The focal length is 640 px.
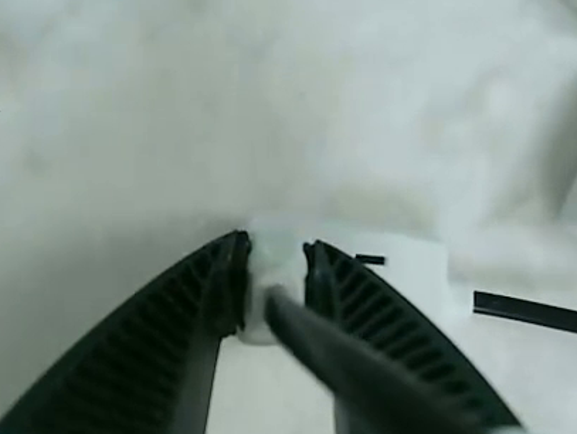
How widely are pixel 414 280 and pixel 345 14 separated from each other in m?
0.072

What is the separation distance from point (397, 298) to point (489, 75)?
8.2 cm

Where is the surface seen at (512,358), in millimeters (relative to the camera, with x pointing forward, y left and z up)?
(155, -54, -34)

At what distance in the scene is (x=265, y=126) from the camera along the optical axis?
0.529 feet

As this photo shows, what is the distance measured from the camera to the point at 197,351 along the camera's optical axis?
10.4 centimetres

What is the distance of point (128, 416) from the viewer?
8.8 centimetres

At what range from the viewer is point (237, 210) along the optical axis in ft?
0.517

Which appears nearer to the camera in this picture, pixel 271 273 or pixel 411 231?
pixel 271 273

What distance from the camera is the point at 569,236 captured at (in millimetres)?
160

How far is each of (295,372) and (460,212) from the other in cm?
5.7

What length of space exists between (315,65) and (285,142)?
22 mm

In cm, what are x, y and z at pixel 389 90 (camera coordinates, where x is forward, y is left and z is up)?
(16.4, -2.6, 3.3)

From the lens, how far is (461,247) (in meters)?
0.159

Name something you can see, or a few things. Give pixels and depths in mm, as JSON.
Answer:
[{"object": "white table", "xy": [95, 24], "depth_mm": 163}]

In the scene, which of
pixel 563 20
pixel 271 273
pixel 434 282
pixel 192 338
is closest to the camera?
pixel 192 338

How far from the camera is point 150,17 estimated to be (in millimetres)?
164

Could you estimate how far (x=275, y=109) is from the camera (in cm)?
16.2

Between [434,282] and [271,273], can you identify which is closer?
[271,273]
